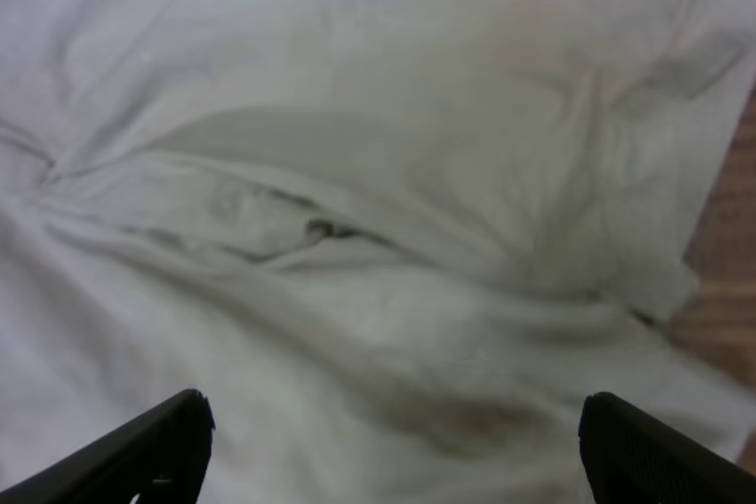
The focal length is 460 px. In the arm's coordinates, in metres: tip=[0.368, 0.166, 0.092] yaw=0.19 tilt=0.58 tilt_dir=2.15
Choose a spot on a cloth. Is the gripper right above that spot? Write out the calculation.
Cloth: pixel (493, 133)
Going straight down, the gripper lands at: (455, 355)
Gap right in the image ≈ 0.019 m
Gap up in the image ≈ 0.096 m
Image right, in the arm's axes = (cos(yaw), sin(yaw)) = (cos(0.19), sin(0.19)) = (0.982, 0.189)
Image up, in the arm's axes = (-sin(yaw), cos(yaw)) = (-0.189, 0.982)
Move = gap right × image right + gap up × image up = 0.019 × (0.982, 0.189) + 0.096 × (-0.189, 0.982) = (0.001, 0.098) m
Goal = tip + move = (0.368, 0.166) + (0.001, 0.098) = (0.369, 0.264) m
Length of the move = √(0.001² + 0.098²) = 0.098 m
Lined up (within 0.02 m)? 0.098 ≥ 0.02, so no
